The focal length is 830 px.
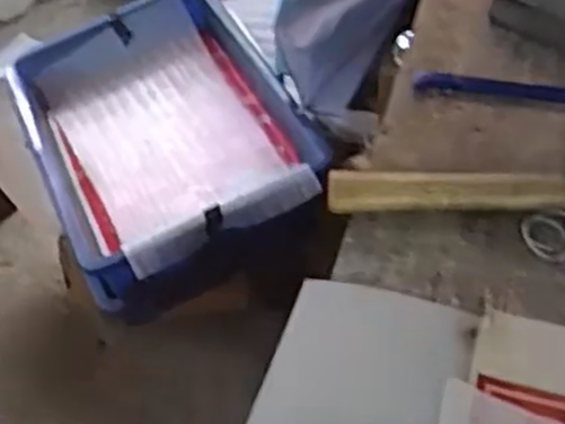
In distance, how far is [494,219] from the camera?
0.44m

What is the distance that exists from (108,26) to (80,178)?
0.23 m

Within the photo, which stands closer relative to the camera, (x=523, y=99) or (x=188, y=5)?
(x=523, y=99)

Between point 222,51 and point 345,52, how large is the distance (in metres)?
0.31

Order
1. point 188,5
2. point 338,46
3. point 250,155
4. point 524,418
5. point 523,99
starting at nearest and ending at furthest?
point 524,418, point 523,99, point 338,46, point 250,155, point 188,5

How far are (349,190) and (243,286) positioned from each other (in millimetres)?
664

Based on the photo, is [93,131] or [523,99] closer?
[523,99]

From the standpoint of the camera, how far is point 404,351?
0.38m

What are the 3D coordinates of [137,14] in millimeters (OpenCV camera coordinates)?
(-191, -260, 1113)

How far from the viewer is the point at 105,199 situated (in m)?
1.00

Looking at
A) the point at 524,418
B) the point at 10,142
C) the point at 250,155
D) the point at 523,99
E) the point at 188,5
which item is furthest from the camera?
the point at 10,142

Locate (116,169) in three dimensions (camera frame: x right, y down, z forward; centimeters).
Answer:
(-20.3, -5.2, 102.7)

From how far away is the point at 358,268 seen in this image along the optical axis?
427 mm

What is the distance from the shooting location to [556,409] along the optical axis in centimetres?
36.4

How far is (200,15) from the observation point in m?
1.11

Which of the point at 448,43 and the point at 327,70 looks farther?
the point at 327,70

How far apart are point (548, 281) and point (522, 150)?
9.6 cm

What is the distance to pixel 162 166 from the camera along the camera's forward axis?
39.63 inches

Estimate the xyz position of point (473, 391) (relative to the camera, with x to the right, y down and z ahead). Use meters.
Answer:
(0.085, 0.080, 0.366)

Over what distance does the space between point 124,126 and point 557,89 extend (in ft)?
2.21

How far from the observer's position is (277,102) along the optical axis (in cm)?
96.5

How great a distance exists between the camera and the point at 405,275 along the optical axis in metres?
0.42

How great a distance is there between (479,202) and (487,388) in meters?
0.11
